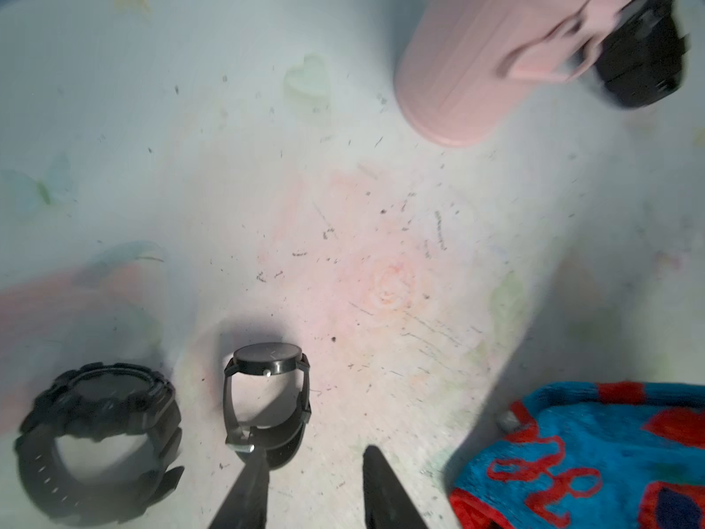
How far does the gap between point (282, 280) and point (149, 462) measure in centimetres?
12.6

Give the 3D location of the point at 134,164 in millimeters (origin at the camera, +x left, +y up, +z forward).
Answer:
(143, 61, 180)

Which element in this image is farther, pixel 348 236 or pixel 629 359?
pixel 629 359

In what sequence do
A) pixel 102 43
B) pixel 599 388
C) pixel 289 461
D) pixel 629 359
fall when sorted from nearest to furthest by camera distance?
pixel 289 461 < pixel 102 43 < pixel 599 388 < pixel 629 359

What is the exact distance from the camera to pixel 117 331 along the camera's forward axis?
160 mm

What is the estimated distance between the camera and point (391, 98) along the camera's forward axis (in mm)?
240

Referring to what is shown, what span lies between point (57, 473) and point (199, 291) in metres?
0.106

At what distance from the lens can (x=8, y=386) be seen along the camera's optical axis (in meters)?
0.139

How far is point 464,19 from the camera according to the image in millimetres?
173

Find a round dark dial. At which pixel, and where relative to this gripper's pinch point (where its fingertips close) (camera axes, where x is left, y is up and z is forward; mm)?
[263,359], offset (35, 9, 58)

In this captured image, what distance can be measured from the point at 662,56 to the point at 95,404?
427 mm

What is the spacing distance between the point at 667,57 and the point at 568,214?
12.2 centimetres

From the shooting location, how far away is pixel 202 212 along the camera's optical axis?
0.186 meters

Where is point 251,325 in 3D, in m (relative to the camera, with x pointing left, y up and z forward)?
(0.066, -0.037, 0.182)

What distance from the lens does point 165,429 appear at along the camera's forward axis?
139mm

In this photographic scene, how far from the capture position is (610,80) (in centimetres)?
27.2

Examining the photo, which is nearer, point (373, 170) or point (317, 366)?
point (317, 366)

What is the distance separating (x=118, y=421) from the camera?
121mm

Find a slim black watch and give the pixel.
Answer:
(265, 398)

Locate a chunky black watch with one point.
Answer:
(98,436)
